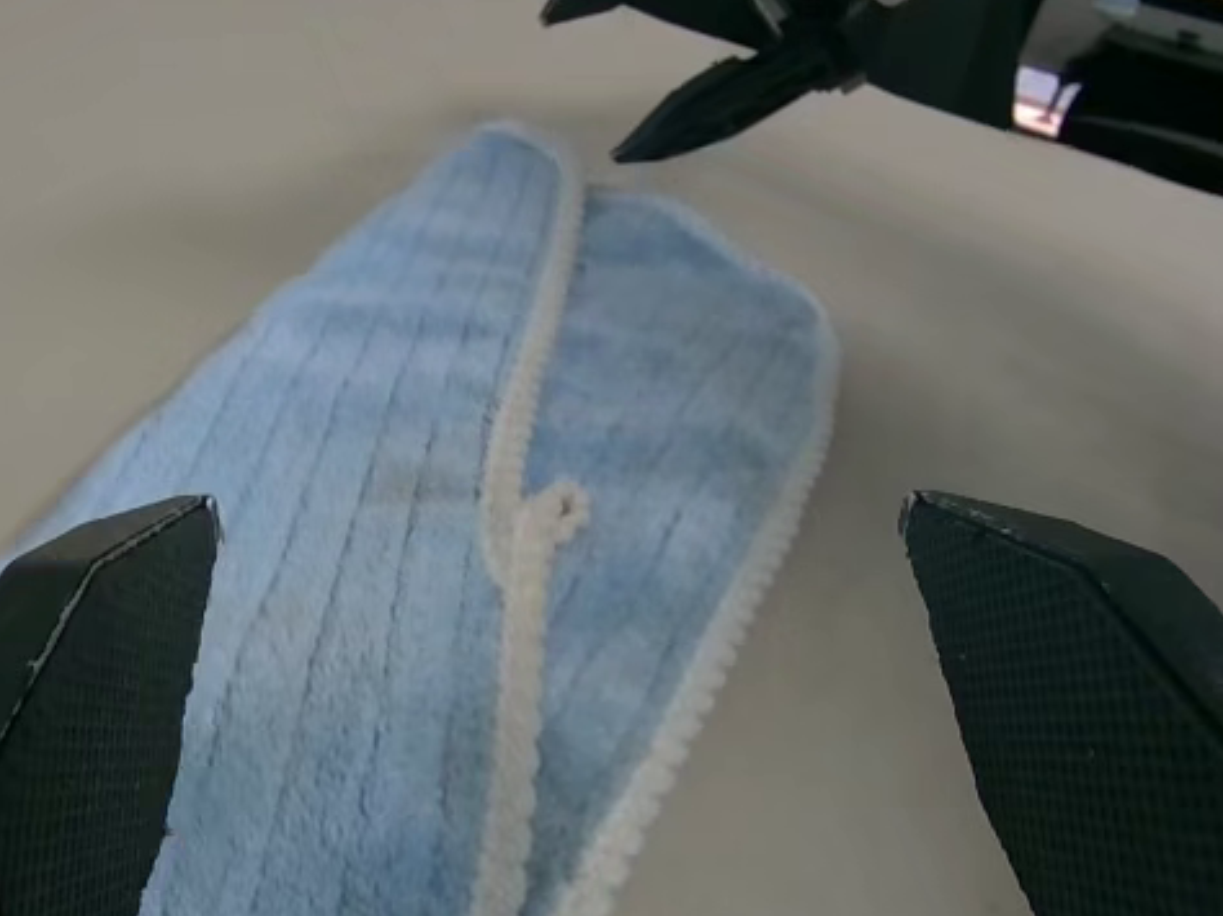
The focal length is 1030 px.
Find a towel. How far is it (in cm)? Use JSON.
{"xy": [507, 450], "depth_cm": 23.7}
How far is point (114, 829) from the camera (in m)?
0.08
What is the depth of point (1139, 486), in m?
0.29
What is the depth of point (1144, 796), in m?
0.07
